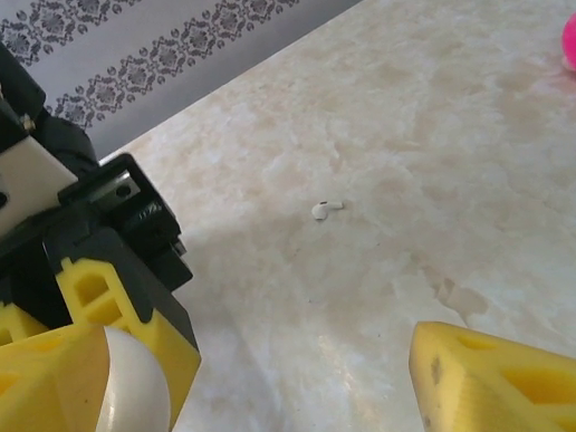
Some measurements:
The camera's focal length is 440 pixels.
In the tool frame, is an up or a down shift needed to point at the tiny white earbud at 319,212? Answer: down
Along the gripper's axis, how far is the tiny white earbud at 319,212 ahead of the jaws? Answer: 326 mm
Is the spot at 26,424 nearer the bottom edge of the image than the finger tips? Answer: yes
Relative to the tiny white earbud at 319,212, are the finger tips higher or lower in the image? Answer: lower
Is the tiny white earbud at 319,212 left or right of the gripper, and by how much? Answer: right 66 mm
